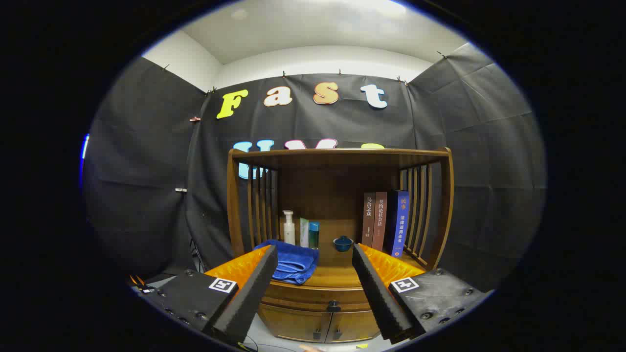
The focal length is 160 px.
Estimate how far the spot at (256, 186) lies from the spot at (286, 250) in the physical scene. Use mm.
About 253 mm, straight-line.
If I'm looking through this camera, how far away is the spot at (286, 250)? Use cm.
Somewhere near 44.1 cm.
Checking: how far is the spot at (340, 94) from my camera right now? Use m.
1.083 m from the camera.
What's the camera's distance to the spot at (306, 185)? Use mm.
I'd say 690 mm.
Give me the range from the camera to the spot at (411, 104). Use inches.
The camera is 40.6 in from the spot at (411, 104).
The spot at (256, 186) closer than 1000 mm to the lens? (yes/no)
Yes.
